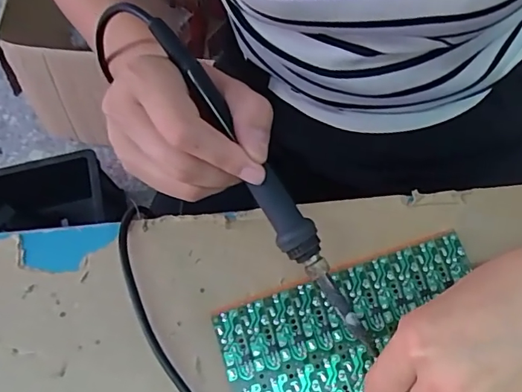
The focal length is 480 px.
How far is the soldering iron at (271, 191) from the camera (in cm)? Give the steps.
Edge pixels: (149, 26), (378, 354)
Physical size across the view ~ 21.7 cm
Size in the image = sqrt((378 - 149)**2 + (354 - 26)**2) = 400 px
Depth = focal length * physical size / size in the image = 480 * 21.7 / 400 = 26.0 cm
